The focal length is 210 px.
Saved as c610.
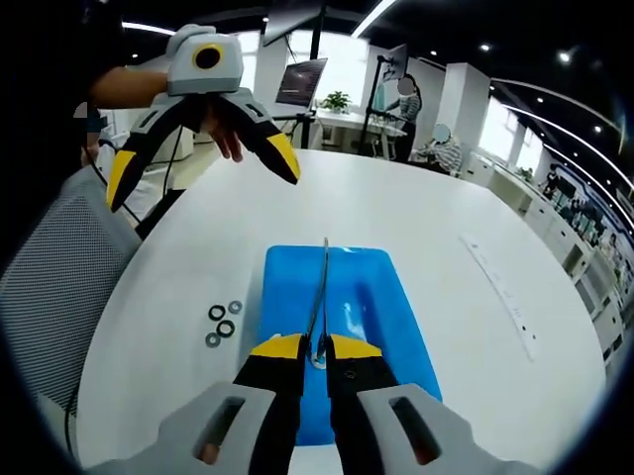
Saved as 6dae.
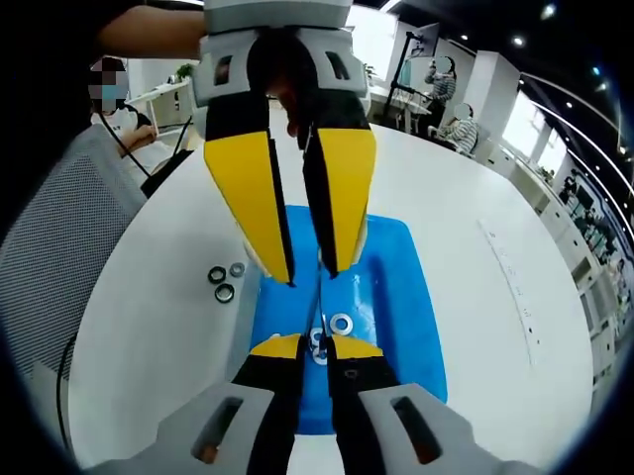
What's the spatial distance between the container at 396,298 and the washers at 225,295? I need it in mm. 153
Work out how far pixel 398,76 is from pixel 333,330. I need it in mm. 1948
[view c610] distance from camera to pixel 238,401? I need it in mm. 49
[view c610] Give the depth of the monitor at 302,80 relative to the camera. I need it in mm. 672
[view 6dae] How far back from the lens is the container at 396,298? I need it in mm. 174
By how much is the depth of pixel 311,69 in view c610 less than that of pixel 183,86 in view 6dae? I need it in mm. 1382
